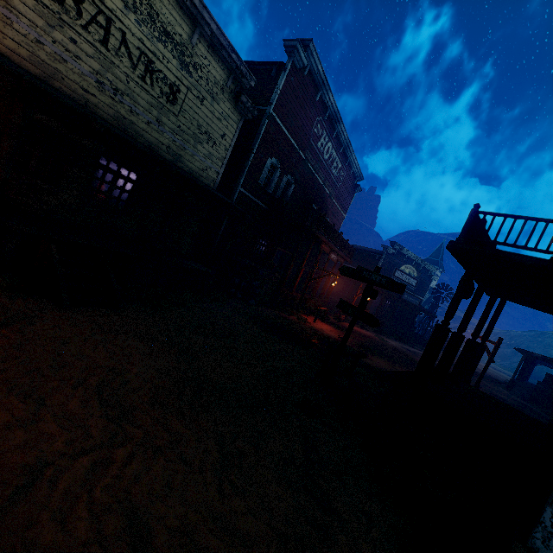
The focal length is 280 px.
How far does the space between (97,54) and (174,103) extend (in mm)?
2451

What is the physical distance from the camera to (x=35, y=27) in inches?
245

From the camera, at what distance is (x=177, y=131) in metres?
9.85

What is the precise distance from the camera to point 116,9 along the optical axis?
722 centimetres

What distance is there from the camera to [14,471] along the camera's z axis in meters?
2.39

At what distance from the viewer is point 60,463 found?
2.60 m

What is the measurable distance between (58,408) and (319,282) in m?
18.1

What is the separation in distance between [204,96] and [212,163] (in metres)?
2.39

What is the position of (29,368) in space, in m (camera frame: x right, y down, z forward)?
(-3.19, 1.19, 3.58)

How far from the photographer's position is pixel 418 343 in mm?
30609

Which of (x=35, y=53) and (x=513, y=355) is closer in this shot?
(x=35, y=53)

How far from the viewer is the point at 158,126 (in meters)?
9.23

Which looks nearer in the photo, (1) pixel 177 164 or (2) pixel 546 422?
(1) pixel 177 164

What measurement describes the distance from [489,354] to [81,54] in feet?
67.2

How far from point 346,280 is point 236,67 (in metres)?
24.5

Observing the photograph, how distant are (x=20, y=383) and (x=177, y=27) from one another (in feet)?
34.2

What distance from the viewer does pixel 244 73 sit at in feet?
35.6

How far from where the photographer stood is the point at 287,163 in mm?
16141

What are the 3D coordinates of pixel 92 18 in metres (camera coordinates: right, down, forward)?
(-4.60, -6.46, 6.93)

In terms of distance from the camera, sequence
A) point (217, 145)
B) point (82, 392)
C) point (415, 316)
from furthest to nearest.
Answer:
point (415, 316), point (217, 145), point (82, 392)

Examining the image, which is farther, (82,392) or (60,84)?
(60,84)

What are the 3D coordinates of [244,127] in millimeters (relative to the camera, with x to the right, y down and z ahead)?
(-1625, -7475, 13867)

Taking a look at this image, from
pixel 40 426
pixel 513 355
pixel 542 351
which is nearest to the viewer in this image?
pixel 40 426
